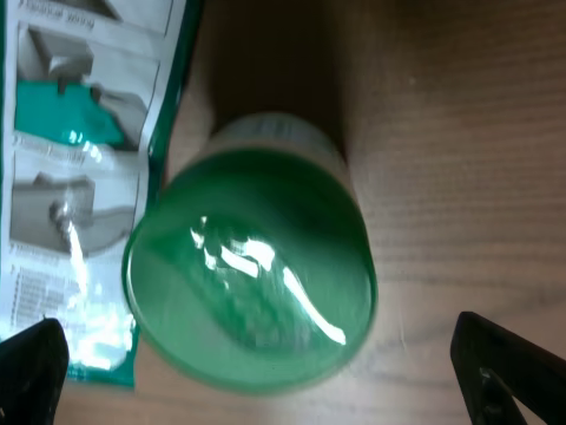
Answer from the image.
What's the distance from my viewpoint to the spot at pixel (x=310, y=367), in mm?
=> approx. 100 mm
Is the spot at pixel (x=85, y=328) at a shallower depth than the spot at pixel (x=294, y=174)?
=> no
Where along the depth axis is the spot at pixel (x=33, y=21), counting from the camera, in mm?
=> approx. 124 mm
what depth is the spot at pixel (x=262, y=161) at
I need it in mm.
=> approx. 92 mm
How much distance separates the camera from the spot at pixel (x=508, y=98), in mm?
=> approx. 154 mm
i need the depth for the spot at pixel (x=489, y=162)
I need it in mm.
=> approx. 164 mm
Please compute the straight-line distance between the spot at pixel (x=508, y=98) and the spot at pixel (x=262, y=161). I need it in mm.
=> approx. 115 mm
